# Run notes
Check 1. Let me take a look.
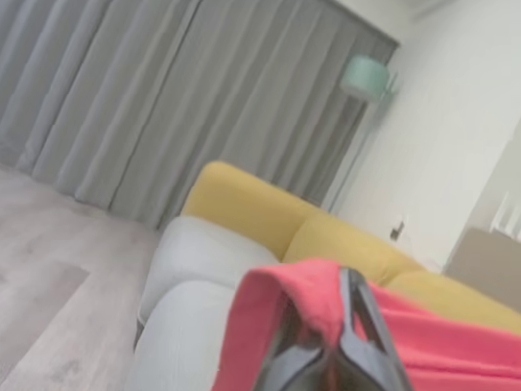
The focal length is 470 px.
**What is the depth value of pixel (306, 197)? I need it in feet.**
about 11.9 feet

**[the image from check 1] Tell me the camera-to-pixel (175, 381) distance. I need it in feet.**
about 2.5 feet

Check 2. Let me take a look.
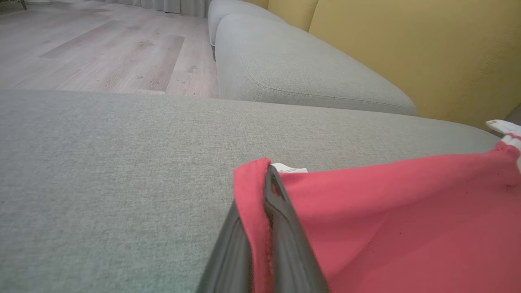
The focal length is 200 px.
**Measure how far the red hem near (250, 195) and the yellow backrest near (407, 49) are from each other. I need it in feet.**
about 2.9 feet

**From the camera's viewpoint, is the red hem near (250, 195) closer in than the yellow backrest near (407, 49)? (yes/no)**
yes

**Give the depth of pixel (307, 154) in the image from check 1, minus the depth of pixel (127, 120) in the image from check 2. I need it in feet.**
11.2 feet

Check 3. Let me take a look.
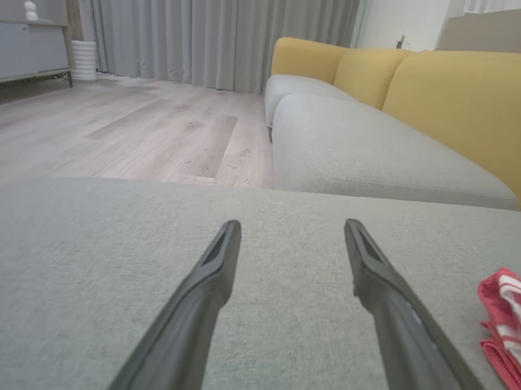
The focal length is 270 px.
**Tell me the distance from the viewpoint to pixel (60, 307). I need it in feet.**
about 0.6 feet

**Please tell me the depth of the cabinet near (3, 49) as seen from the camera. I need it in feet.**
about 5.7 feet

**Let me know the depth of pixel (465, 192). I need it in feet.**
about 1.8 feet

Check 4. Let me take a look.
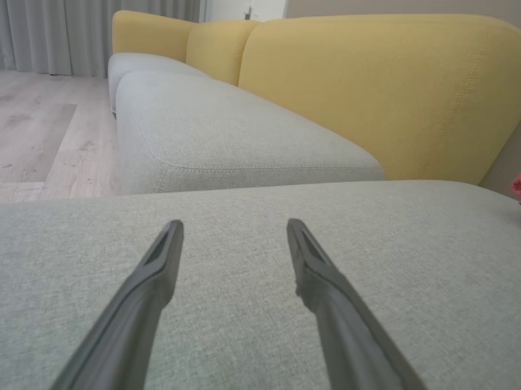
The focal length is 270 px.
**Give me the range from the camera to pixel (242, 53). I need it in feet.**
about 4.8 feet

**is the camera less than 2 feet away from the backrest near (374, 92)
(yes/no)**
no

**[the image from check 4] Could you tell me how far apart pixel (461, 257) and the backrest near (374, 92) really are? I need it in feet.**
about 2.0 feet

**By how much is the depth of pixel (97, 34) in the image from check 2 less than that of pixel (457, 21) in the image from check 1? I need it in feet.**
4.2 feet

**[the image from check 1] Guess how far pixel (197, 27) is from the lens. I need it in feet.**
about 11.2 feet

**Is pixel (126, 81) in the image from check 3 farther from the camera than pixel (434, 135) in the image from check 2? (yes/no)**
yes

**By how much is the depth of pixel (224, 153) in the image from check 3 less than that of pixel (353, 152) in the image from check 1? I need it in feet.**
6.4 feet

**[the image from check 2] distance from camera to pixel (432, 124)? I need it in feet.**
about 1.2 feet

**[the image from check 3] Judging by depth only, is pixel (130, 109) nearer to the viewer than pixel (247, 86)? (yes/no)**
yes

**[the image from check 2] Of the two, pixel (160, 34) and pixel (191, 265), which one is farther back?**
pixel (160, 34)

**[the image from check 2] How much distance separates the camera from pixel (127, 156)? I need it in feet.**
about 0.5 feet

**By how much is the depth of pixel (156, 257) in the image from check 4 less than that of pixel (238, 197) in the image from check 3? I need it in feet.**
0.8 feet

